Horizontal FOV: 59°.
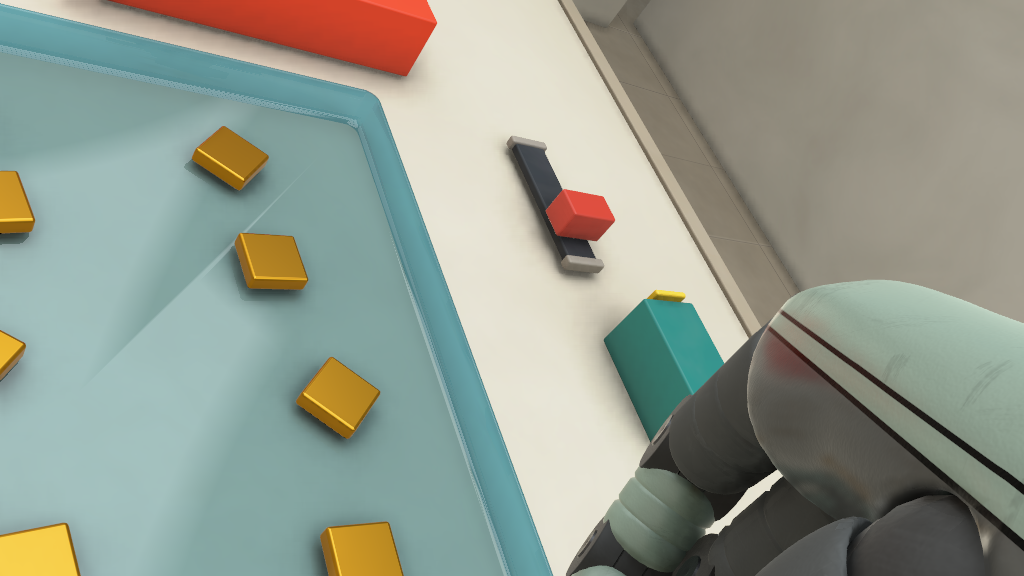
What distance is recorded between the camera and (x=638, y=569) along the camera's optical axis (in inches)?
7.54

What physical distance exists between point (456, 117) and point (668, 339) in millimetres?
262

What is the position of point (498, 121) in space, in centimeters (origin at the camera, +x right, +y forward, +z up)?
(-1.1, 76.0, 14.1)

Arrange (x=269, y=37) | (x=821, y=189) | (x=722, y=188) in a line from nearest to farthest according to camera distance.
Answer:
(x=269, y=37) < (x=821, y=189) < (x=722, y=188)

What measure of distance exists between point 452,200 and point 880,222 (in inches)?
79.30

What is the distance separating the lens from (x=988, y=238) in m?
2.161

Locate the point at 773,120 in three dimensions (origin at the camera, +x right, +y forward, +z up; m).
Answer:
(0.781, 2.684, 0.500)

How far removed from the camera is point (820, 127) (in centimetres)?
255.4

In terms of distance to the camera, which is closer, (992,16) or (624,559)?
(624,559)

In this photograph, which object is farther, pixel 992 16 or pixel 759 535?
pixel 992 16

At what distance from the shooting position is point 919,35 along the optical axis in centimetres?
234.0

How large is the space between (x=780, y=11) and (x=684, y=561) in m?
2.764

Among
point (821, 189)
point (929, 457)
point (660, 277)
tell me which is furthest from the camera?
point (821, 189)

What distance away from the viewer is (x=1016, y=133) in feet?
6.984

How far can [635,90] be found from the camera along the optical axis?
9.314ft

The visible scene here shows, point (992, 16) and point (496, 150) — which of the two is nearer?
point (496, 150)

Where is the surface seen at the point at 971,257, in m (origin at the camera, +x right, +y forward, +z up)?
(1.120, 2.190, 0.074)

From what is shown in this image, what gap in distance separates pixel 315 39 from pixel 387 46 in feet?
0.185

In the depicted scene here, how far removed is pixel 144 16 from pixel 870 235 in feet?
7.128

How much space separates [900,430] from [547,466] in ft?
1.468

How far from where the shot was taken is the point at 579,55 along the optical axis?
3.063ft

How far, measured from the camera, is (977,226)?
218.4 centimetres

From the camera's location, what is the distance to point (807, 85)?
259.9cm
